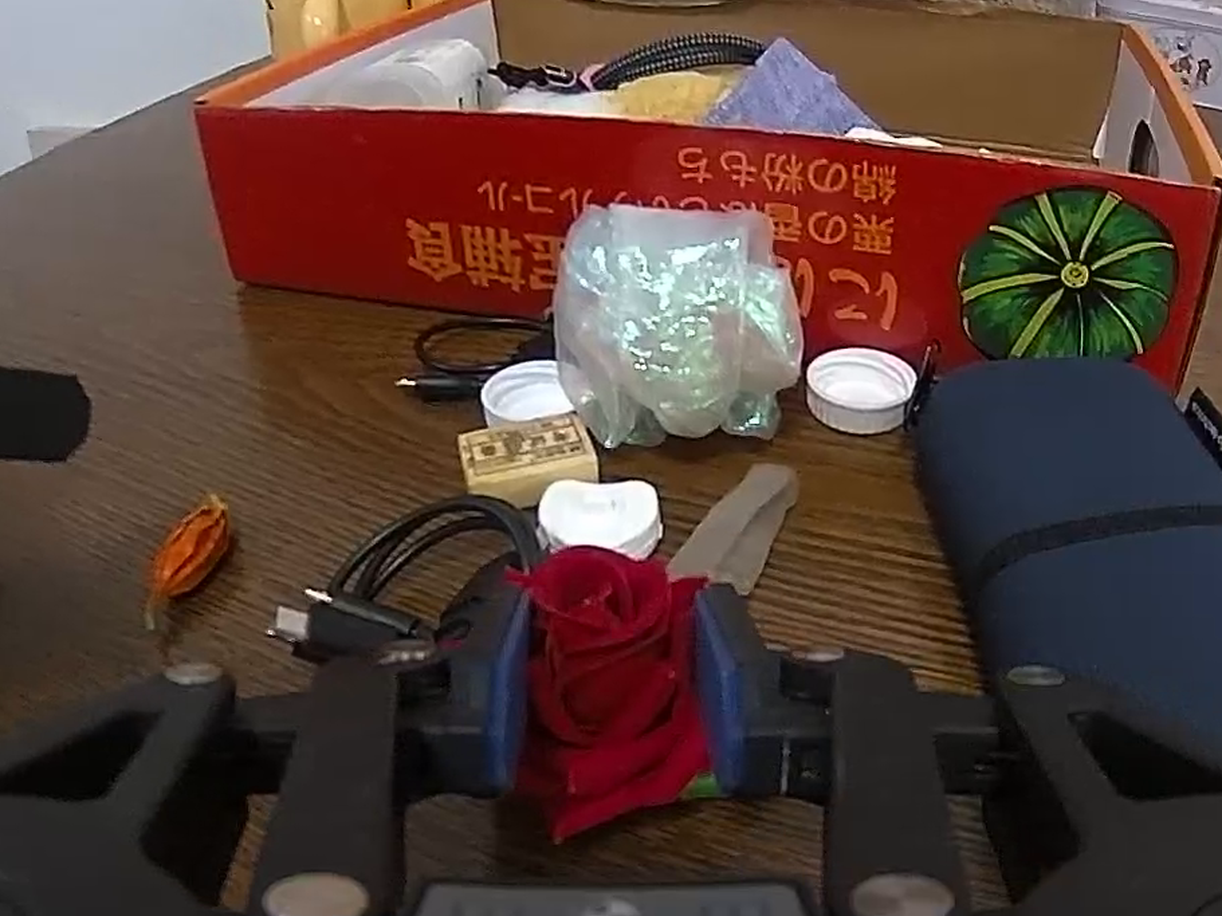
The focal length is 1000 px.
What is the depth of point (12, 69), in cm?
122.2
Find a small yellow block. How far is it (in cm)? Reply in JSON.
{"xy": [525, 452], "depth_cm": 23.8}
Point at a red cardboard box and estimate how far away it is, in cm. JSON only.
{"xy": [612, 161], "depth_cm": 27.0}
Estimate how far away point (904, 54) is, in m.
0.44
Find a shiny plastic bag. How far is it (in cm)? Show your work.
Location: (680, 329)
Edges: (555, 330), (797, 312)
Span in the image = sqrt((797 - 555)**2 + (330 - 312)**2) = 243 px
Physical span ~ 5.9 cm
Distance = focal length * physical span / span in the image = 1000 * 5.9 / 243 = 24.3 cm
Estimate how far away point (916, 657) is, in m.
0.19
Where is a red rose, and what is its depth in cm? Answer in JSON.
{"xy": [604, 677], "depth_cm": 13.4}
